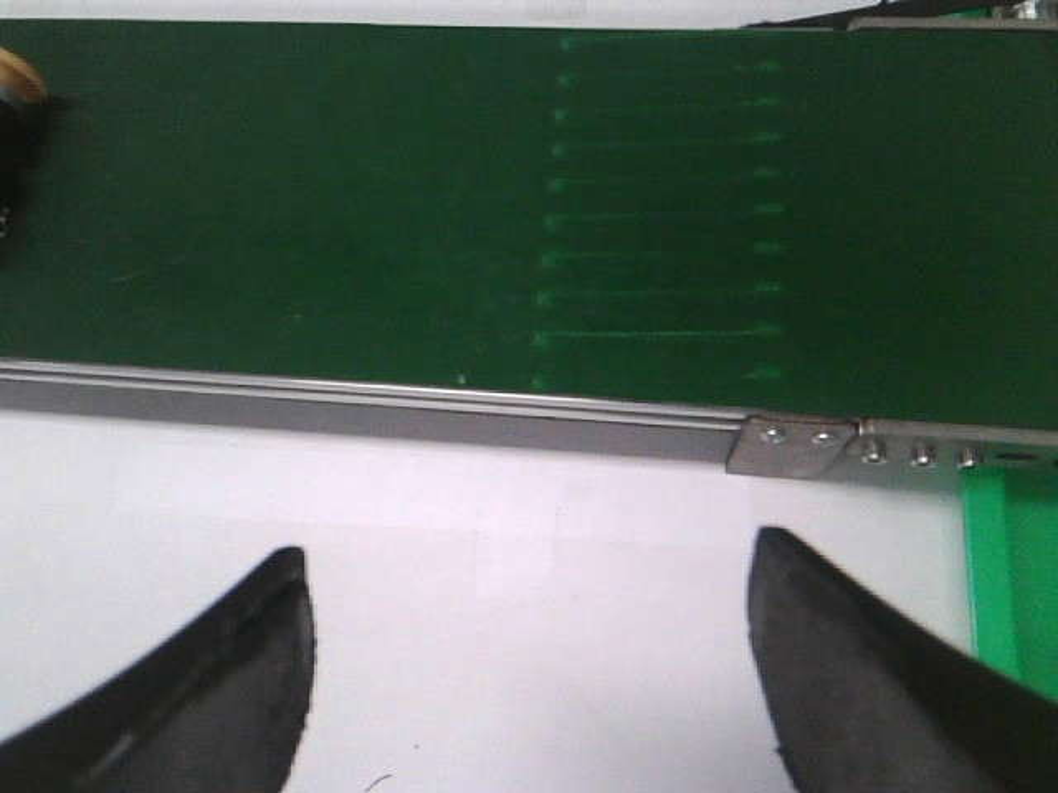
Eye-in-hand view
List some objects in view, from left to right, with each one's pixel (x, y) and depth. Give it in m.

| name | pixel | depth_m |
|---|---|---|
| green rectangular board | [862, 223] | 0.276 |
| green plastic strip | [1010, 516] | 0.302 |

